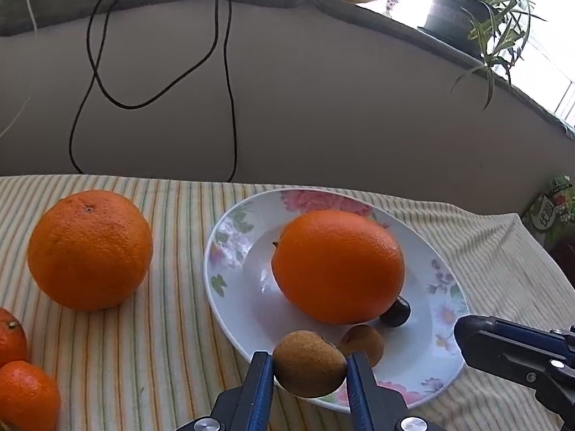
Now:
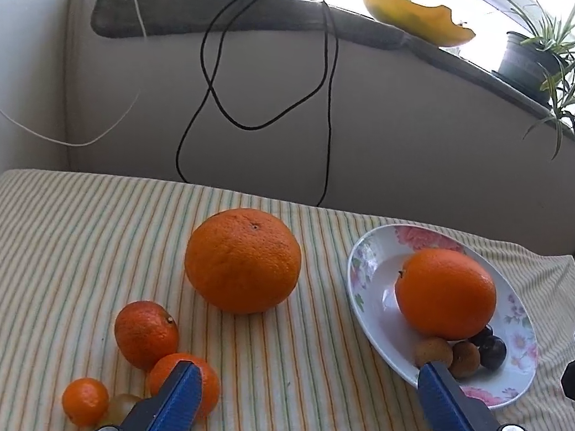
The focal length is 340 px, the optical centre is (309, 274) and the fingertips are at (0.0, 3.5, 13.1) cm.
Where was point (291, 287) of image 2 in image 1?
[138, 273]
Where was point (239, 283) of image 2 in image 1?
[69, 275]
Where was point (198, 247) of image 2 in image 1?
[33, 240]
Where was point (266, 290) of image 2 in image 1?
[102, 280]
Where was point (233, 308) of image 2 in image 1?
[79, 304]
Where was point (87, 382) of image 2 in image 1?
out of view
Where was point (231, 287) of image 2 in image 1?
[63, 280]
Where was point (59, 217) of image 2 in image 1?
out of view
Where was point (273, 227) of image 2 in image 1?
[109, 207]
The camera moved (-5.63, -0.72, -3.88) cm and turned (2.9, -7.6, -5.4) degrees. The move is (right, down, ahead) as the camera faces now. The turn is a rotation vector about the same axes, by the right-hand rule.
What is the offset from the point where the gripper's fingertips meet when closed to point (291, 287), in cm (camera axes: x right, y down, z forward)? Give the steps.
Match in image 1: (138, 273)
Lens distortion: too large to triangulate
Depth: about 20.7 cm
Right of the camera = (x - centre x) * depth / focal length = (291 - 309) * 20.7 / 340 = -1.1 cm
Down from the camera = (y - centre y) * depth / focal length = (287 - 274) * 20.7 / 340 = 0.8 cm
From the fingertips = (right, down, depth) - fingertips = (-1.1, 0.8, 20.7) - (0.0, 3.5, 13.1) = (-1.1, -2.7, 7.6) cm
Would closing now pinch that exact spot? no
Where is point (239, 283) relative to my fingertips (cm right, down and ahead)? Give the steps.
Match in image 1: (69, 275)
Lens distortion: too large to triangulate
Depth: about 18.6 cm
Right of the camera = (x - centre x) * depth / focal length = (239 - 309) * 18.6 / 340 = -3.8 cm
Down from the camera = (y - centre y) * depth / focal length = (283 - 274) * 18.6 / 340 = 0.5 cm
From the fingertips = (right, down, depth) - fingertips = (-3.8, 0.5, 18.6) - (0.0, 3.5, 13.1) = (-3.8, -3.0, 5.5) cm
Would closing now pinch that exact spot? no
